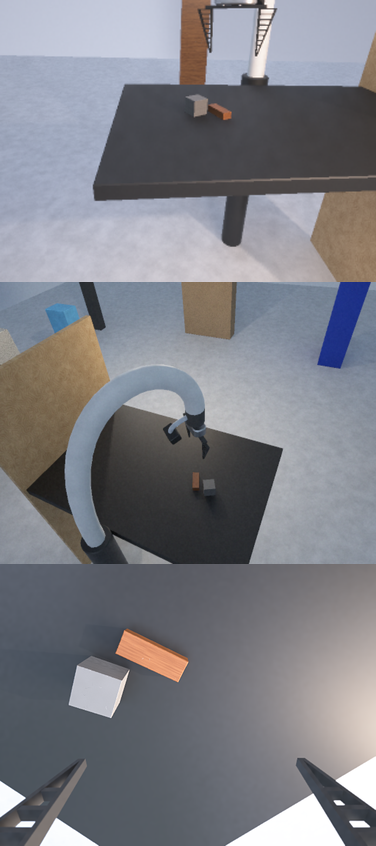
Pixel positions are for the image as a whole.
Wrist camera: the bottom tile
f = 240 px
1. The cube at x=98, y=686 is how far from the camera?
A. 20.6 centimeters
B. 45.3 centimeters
A. 20.6 centimeters
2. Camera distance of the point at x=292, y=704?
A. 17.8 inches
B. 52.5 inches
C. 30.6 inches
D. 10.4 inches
D. 10.4 inches
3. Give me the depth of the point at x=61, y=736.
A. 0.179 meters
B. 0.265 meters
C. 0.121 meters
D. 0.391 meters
B. 0.265 meters
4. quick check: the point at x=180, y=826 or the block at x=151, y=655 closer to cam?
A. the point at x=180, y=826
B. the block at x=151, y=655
B. the block at x=151, y=655
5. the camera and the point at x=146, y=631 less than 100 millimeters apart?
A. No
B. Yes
A. No
